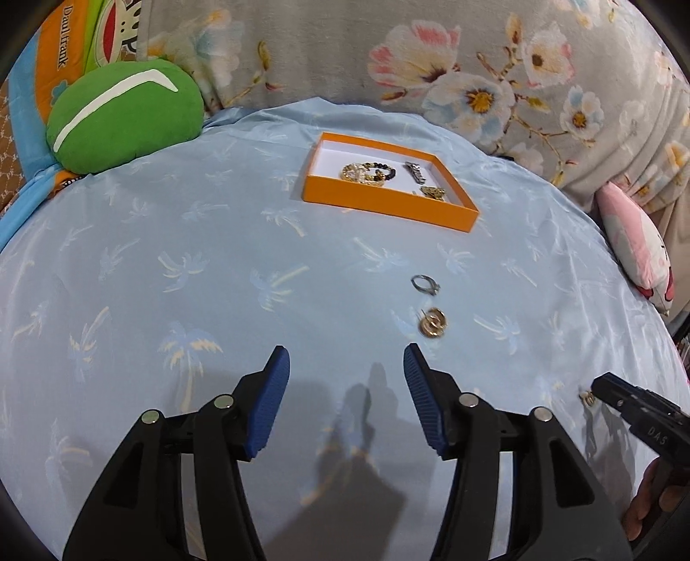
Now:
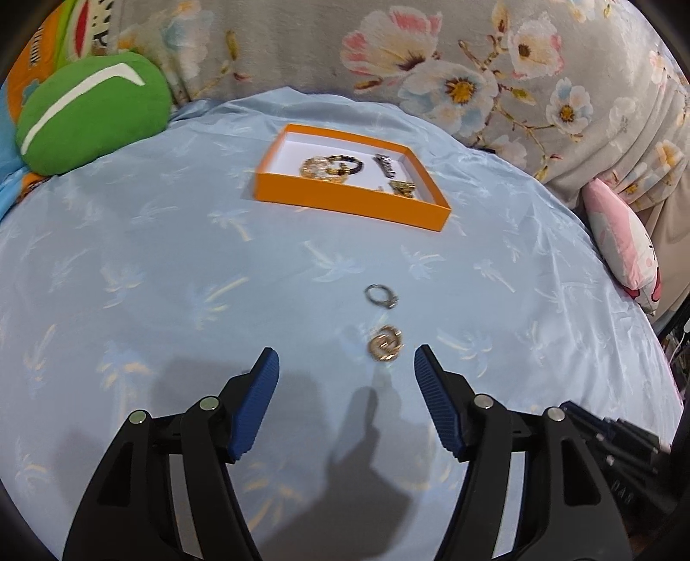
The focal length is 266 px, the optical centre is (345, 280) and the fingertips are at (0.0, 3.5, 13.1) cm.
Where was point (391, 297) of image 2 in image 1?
[433, 285]
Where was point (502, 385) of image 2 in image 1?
[530, 363]
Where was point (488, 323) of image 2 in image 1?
[516, 311]
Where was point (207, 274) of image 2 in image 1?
[267, 264]
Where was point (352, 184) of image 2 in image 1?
[390, 187]
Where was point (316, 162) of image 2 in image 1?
[355, 168]
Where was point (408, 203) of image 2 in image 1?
[440, 206]
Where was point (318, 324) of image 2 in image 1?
[374, 307]
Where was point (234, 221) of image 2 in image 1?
[287, 218]
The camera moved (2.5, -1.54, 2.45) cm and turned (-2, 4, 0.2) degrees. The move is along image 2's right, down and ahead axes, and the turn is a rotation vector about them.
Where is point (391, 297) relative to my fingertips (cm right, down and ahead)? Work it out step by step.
Match in image 1: (433, 285)
Lens distortion: too large to triangulate
Estimated depth ≈ 19.5 cm
Right of the camera = (x − centre x) × depth ÷ focal length = (391 − 345) × 19.5 ÷ 266 = 3.4 cm
Down from the camera = (y − centre y) × depth ÷ focal length = (297 − 280) × 19.5 ÷ 266 = 1.2 cm
Offset = (right, down, depth) − fingertips = (3.4, 1.2, 19.5) − (0.0, 3.5, 13.1) = (3.4, -2.3, 6.4) cm
Between the fingers? no
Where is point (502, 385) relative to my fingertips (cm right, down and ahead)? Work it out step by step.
Match in image 1: (530, 363)
Lens distortion: noticeable, but triangulation still works here
Corrected for the turn = (530, 363) rotated by (2, -4, -0.2) degrees = (502, 349)
Disparity in y = 349 − 385 = -36 px
Pixels from centre = 349 − 280 = 69 px
Depth = (focal length × move down − pixels from centre × move ahead) ÷ disparity = (266 × (-1.54) − 69 × 2.45) ÷ (-36) = (-409.64 − 169.05) ÷ (-36) = -578.69 ÷ (-36) = 16.1 cm
Right of the camera ≈ 11.7 cm
Down from the camera ≈ 7.8 cm
Offset = (right, down, depth) − fingertips = (11.7, 7.8, 16.1) − (0.0, 3.5, 13.1) = (11.7, 4.3, 3.0) cm
Between the fingers? no
